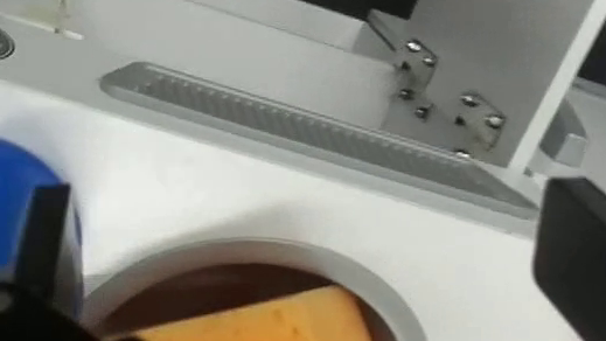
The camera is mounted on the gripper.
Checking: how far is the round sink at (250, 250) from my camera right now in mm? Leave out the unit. 337
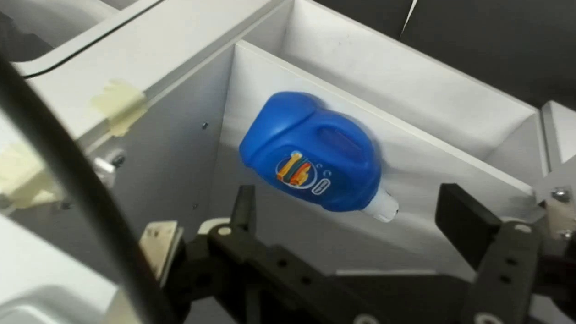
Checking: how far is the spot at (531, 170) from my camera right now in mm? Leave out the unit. 253
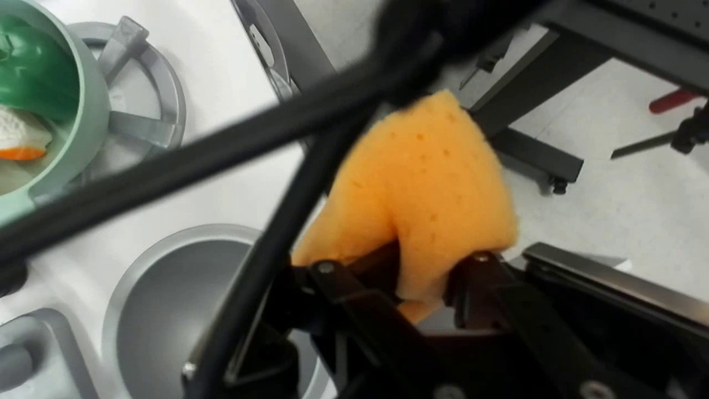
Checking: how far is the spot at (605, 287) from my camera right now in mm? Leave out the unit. 111
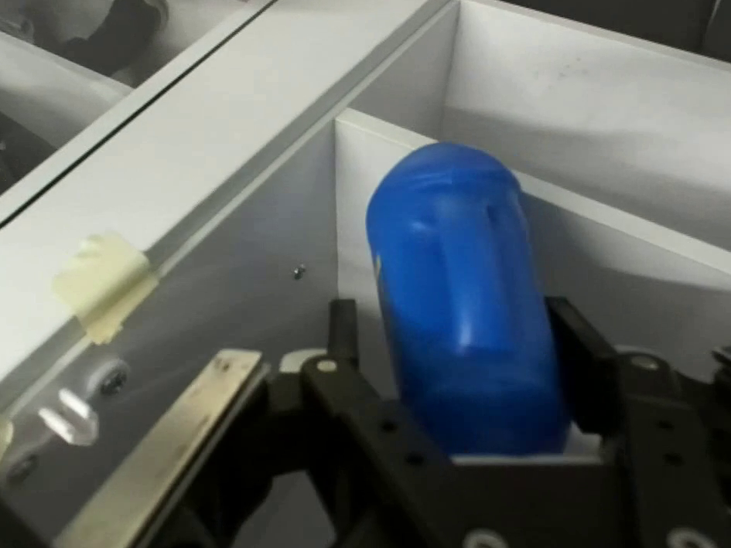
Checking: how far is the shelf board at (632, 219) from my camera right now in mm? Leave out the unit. 189
